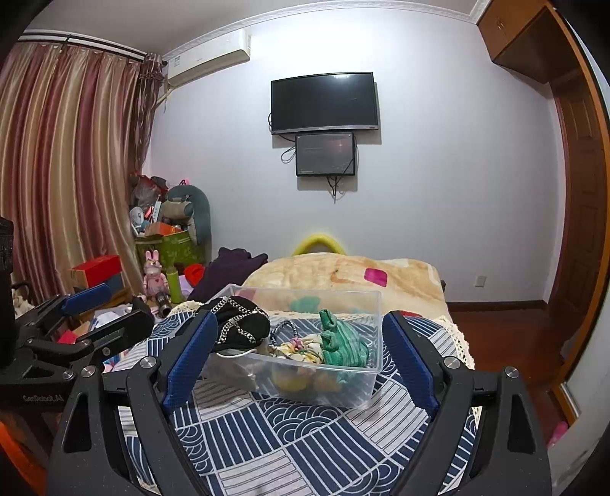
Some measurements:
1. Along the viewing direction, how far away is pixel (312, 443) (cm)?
18
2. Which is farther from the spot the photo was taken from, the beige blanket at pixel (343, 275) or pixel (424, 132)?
pixel (424, 132)
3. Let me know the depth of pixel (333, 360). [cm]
22
